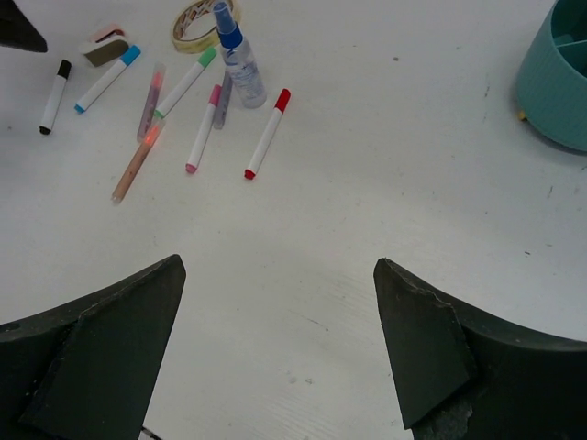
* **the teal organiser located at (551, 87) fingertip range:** 31.2 cm
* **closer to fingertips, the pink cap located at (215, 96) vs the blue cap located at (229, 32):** the blue cap
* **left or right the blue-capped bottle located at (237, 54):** left
